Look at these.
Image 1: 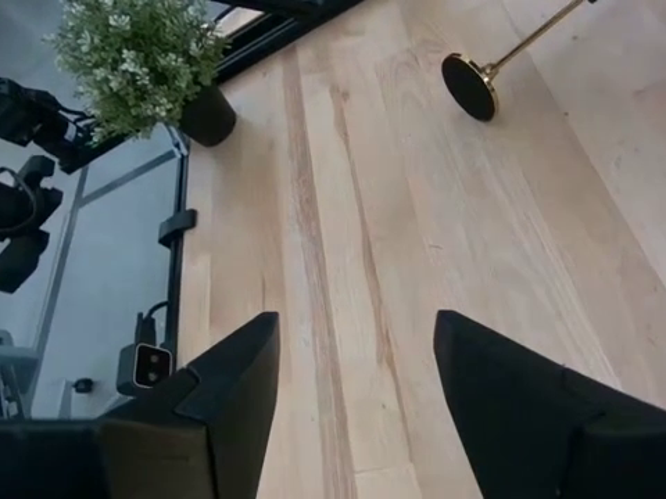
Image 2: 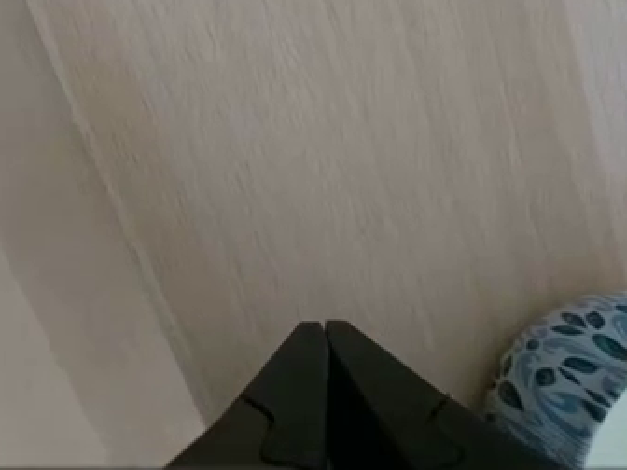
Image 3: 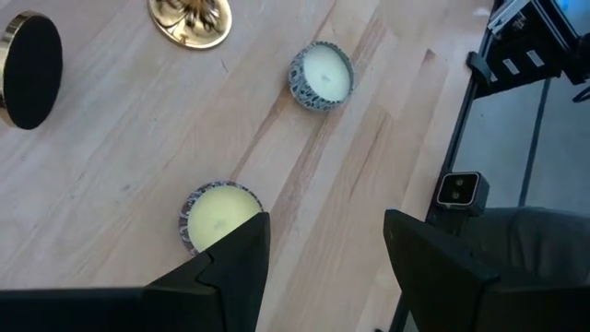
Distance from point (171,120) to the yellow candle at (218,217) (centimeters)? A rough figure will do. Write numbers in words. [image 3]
Nine centimetres.
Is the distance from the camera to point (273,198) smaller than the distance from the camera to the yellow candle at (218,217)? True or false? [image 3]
False.
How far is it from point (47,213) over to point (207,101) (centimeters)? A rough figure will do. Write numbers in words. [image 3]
Fourteen centimetres.
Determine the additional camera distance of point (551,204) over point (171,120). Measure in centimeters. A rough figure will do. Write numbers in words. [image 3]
One hundred ninety-four centimetres.
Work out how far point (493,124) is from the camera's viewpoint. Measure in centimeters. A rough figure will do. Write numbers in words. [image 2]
Fourteen centimetres.
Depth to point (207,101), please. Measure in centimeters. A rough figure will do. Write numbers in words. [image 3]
Twenty-six centimetres.
